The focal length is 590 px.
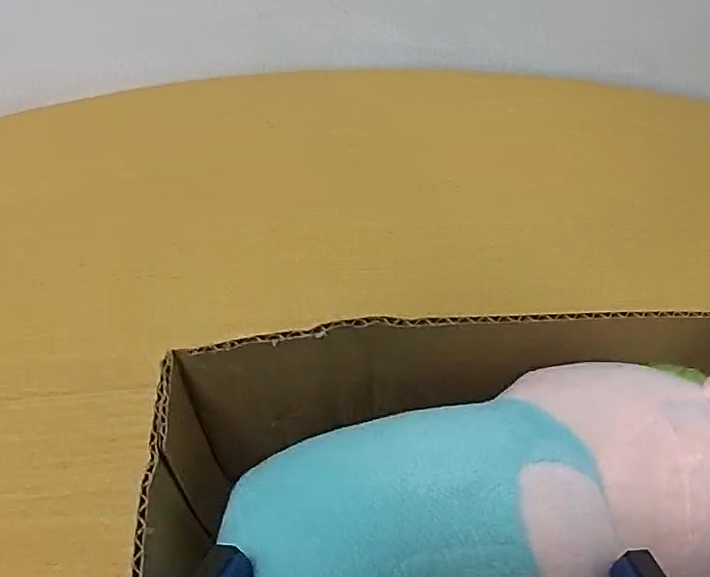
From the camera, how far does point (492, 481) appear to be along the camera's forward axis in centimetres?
10.7

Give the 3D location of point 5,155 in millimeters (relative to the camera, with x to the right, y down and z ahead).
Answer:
(-288, -120, 421)

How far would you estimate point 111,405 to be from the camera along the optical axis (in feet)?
0.769

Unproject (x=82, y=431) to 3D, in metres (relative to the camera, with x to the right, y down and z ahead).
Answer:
(-0.115, 0.054, 0.224)

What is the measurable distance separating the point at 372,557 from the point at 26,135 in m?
0.491

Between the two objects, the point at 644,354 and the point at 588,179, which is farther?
the point at 588,179

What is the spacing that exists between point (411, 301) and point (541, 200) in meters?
0.131

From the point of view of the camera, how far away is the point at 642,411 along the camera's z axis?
12.3cm

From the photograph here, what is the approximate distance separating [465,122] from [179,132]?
0.215m

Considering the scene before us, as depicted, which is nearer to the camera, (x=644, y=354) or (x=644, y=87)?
(x=644, y=354)

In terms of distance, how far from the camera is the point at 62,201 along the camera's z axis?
1.179 feet

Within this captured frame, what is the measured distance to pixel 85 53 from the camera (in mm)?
474

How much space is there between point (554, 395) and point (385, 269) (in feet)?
0.577

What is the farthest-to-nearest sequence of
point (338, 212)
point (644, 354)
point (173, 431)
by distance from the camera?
point (338, 212) > point (644, 354) > point (173, 431)

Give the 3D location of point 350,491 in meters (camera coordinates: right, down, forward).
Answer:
(-0.001, 0.039, 0.110)

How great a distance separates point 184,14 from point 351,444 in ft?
1.538

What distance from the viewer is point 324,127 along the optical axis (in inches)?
16.71

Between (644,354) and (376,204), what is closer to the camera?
(644,354)

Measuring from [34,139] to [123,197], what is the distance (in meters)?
0.165

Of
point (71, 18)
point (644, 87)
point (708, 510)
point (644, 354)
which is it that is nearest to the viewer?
point (708, 510)

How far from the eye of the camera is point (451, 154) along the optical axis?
39.7 cm

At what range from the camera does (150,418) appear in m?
0.230

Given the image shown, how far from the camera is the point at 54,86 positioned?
487mm
